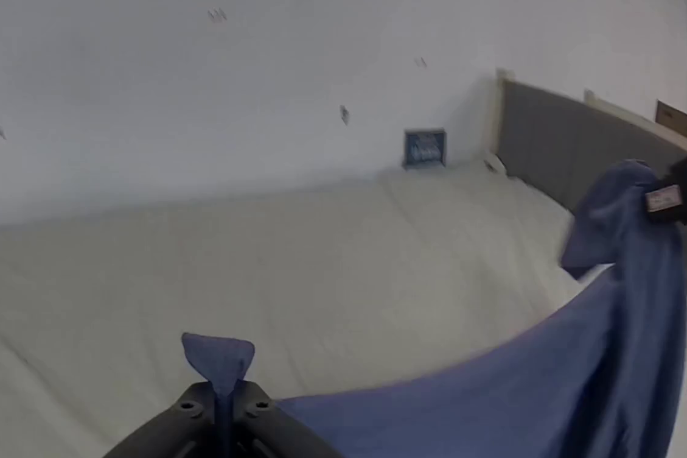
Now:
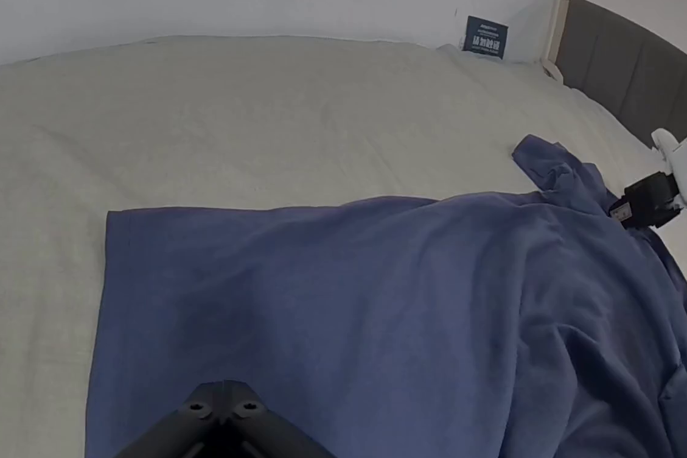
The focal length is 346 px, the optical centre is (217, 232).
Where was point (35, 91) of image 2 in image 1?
[7, 285]
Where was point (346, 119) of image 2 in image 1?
[272, 330]
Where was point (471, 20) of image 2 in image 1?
[408, 135]
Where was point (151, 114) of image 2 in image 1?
[108, 338]
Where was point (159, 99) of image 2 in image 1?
[114, 315]
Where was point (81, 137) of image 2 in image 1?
[54, 365]
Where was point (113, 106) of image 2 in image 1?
[76, 322]
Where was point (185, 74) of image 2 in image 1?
[136, 275]
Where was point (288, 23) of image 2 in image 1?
[232, 176]
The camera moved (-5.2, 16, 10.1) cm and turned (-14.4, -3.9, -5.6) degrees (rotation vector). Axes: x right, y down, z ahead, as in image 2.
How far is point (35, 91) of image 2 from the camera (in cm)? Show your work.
Same point in image 1: (7, 285)
Lens distortion: too large to triangulate
Depth by eye ≈ 52.5 cm
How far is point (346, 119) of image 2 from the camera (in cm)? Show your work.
Same point in image 1: (272, 330)
Lens distortion: too large to triangulate
Depth by eye ≈ 38.4 cm
